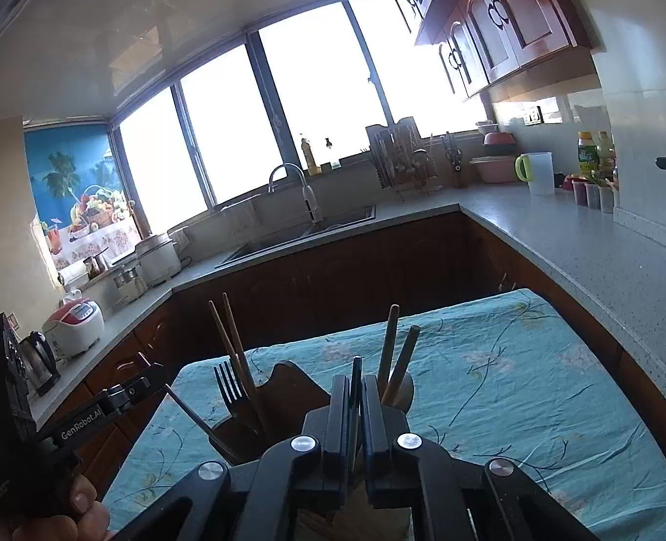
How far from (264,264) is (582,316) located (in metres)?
1.187

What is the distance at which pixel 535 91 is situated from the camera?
0.981 meters

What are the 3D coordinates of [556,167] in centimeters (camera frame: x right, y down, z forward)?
(99.3, -50.6, 103.5)

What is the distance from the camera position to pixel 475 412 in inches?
11.71

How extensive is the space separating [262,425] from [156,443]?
350 millimetres

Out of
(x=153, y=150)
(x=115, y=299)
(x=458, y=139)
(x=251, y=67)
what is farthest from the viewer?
(x=153, y=150)

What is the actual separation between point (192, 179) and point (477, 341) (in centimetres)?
213.8

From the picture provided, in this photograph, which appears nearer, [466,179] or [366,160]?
[466,179]

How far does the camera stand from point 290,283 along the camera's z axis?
52.07 inches

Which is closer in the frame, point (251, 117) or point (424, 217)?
point (424, 217)

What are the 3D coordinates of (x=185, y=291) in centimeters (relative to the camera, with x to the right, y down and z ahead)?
(-75.6, 9.0, 141.0)

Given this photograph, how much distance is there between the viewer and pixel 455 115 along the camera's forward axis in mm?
1590

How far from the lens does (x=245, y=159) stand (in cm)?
189.7

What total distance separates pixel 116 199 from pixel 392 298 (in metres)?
2.153

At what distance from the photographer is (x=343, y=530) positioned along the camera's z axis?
13.3 centimetres

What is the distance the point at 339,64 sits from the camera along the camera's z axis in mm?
1599

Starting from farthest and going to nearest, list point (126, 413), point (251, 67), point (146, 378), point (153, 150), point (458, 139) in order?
1. point (153, 150)
2. point (251, 67)
3. point (458, 139)
4. point (126, 413)
5. point (146, 378)

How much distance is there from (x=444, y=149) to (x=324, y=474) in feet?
5.234

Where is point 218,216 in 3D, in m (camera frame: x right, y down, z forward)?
(-0.740, -0.364, 1.841)

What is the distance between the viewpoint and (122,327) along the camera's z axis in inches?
42.69

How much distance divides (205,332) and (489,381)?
1.460 m

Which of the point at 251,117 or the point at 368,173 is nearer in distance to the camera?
the point at 368,173

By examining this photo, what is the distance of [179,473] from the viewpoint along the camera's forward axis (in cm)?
33.0
